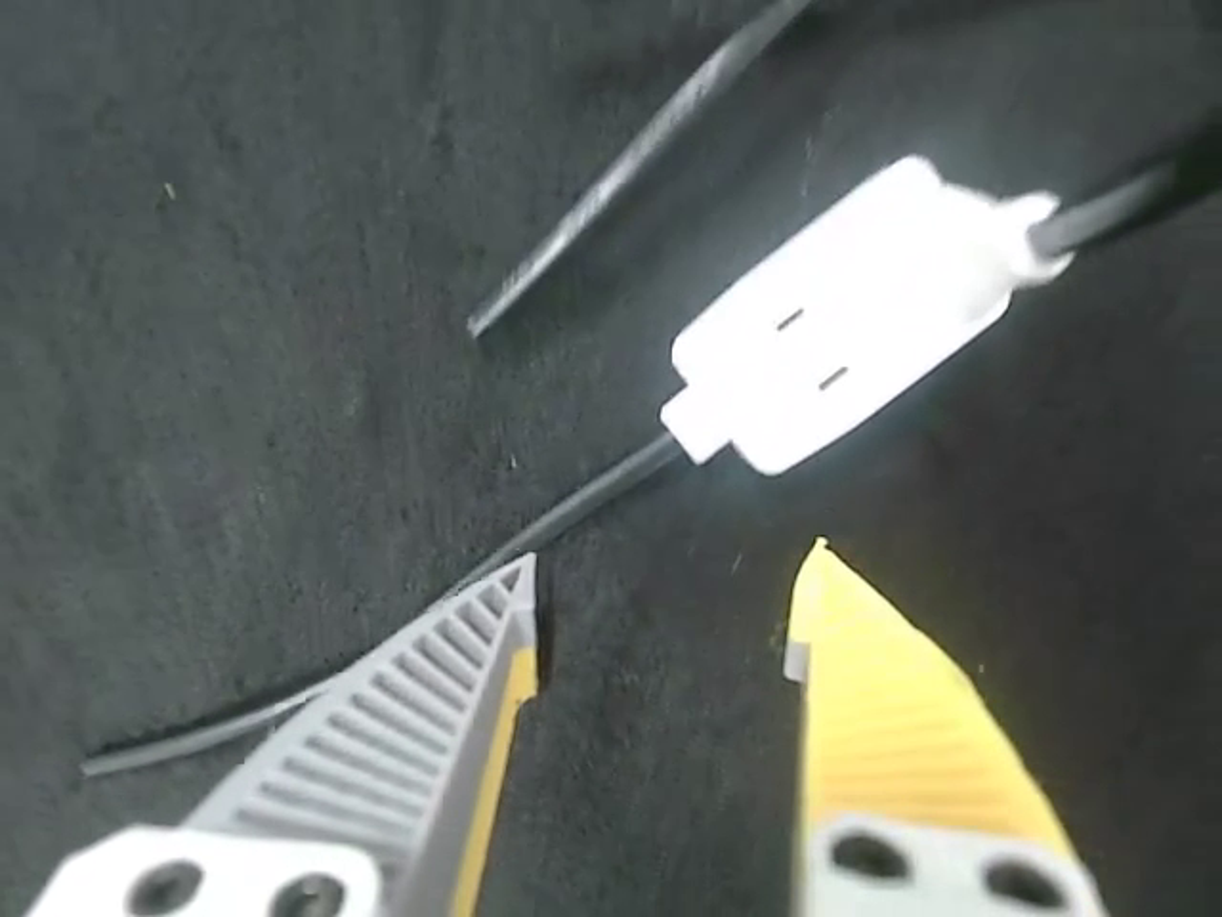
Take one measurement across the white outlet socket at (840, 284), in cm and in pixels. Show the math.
True size ≈ 3.0 cm
Edges: (800, 232), (914, 382)
Size in pixels = sqrt((914 - 800)^2 + (382 - 232)^2) = 188 px
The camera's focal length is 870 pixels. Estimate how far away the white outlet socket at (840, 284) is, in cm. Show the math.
Distance = focal length * true size / size in pixels = 870 * 3.0 / 188 = 13.9 cm
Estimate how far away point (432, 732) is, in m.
0.09
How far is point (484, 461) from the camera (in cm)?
15.9
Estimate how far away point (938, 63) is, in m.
0.15
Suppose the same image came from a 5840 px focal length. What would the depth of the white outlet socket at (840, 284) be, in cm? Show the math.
Distance = focal length * true size / size in pixels = 5840 * 3.0 / 188 = 93.2 cm
